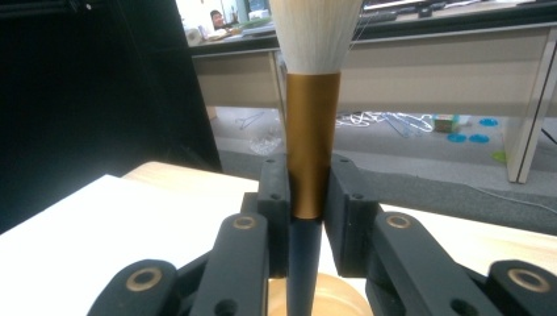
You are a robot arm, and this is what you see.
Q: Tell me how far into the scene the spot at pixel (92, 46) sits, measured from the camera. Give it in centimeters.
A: 115.3 cm
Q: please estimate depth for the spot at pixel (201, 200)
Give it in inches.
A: 18.7 in
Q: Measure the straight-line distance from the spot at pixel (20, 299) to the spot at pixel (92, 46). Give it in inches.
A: 44.3 in
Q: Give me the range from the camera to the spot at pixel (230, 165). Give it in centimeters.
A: 195.6 cm
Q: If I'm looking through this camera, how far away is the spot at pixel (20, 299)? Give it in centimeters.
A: 33.3 cm
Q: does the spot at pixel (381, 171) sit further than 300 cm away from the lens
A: Nope
